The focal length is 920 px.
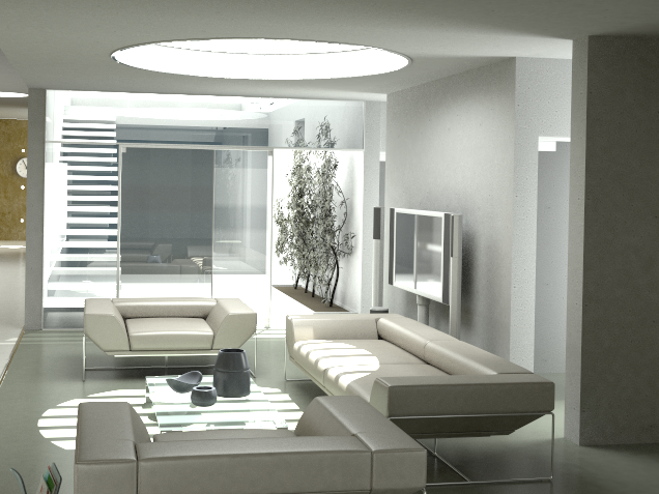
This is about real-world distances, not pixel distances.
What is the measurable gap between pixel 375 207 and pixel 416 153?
760 millimetres

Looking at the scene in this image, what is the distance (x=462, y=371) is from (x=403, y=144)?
400cm

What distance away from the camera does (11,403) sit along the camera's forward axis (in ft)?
22.4

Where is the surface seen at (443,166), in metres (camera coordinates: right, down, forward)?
(1.05, -0.75, 8.53)

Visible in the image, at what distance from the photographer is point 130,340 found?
7717 millimetres

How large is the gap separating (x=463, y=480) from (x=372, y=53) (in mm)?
4175

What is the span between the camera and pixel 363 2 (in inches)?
198

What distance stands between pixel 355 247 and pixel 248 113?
6.97 ft

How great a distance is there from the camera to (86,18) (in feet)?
18.2

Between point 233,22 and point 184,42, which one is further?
point 184,42

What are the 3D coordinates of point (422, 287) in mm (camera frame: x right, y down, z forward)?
(835, 362, 8451)

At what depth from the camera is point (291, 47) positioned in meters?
8.52

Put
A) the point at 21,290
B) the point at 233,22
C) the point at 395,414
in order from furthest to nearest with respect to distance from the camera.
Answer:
the point at 21,290
the point at 233,22
the point at 395,414

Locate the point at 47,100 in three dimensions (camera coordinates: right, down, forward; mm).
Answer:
(-3152, -1628, 10007)

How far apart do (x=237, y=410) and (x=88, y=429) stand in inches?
80.1

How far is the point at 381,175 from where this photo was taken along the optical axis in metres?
11.3

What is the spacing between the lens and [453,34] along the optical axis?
6.09 m

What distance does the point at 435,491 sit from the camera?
17.2 ft

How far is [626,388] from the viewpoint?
20.8ft

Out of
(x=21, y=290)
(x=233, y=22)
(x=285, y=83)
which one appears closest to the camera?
(x=233, y=22)

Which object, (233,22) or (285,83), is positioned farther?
(285,83)

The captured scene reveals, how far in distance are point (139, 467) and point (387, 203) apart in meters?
6.73

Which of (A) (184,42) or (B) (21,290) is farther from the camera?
(B) (21,290)
